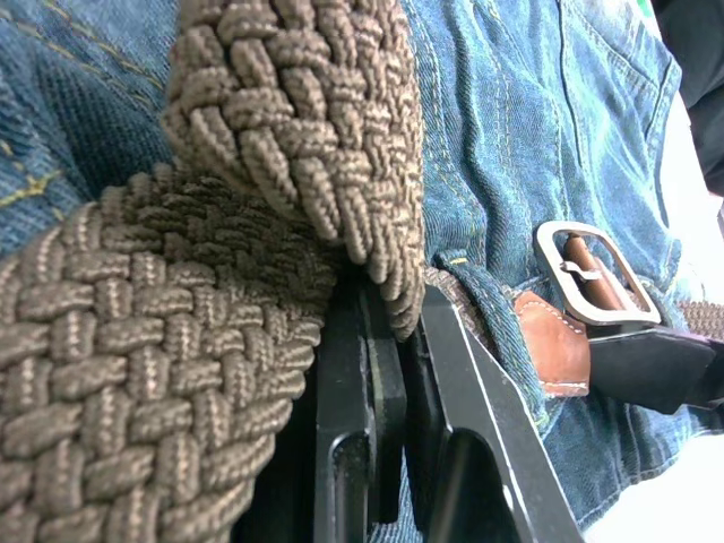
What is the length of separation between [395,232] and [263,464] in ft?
0.113

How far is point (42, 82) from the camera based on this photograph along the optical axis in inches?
3.08

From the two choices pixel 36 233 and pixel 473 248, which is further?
pixel 473 248

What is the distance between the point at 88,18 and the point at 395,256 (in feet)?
0.256

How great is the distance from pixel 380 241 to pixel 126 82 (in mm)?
66

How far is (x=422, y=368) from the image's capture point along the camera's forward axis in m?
0.064

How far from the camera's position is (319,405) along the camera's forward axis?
2.28 inches

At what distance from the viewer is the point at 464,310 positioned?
12.4 cm

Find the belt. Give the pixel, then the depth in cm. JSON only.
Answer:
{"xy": [170, 338], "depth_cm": 5.6}

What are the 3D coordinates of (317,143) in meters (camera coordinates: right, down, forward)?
(-0.005, -0.016, 0.057)

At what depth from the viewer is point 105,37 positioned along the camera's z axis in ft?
0.288

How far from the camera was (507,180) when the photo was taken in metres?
0.166

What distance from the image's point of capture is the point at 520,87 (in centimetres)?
19.2

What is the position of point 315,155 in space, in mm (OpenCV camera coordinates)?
(-6, -15, 57)

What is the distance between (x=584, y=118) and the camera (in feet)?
0.857

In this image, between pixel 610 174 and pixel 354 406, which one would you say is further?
pixel 610 174

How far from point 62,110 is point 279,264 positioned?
0.168ft
